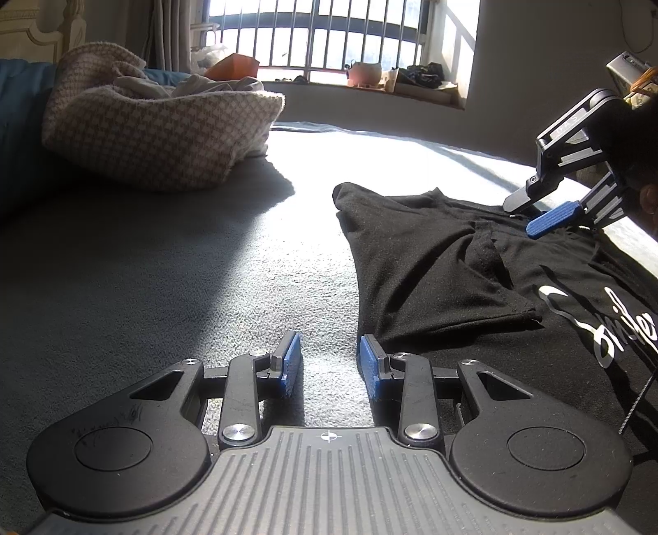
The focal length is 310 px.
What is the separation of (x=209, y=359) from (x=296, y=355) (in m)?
0.046

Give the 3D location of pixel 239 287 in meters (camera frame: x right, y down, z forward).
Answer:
(-0.057, 0.011, 0.187)

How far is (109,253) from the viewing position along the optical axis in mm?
205

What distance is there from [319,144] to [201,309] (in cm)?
49.2

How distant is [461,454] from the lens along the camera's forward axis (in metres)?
0.051

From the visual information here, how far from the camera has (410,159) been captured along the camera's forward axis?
540 millimetres

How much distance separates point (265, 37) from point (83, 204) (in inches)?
81.30

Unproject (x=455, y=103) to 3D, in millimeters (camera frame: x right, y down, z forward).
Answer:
(674, -905, 1399)

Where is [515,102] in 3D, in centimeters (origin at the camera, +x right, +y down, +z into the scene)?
(97.9, -89.0, 123.8)

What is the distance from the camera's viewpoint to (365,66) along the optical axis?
154.8 centimetres

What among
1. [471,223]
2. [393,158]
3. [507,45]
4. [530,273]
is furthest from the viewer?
[507,45]

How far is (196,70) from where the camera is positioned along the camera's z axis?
4.217ft

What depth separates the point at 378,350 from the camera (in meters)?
0.118

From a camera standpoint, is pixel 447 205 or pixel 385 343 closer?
pixel 385 343

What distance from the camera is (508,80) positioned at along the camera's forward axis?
118.4cm

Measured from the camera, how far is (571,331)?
167 millimetres

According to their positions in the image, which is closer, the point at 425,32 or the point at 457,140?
the point at 457,140

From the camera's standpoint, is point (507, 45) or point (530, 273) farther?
point (507, 45)

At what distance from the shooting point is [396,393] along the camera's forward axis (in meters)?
0.098

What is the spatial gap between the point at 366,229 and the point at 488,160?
0.658m

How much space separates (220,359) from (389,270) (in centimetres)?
11.8

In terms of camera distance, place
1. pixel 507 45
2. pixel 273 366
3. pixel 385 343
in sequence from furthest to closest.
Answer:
pixel 507 45 > pixel 385 343 > pixel 273 366

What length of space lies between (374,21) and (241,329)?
229.3cm
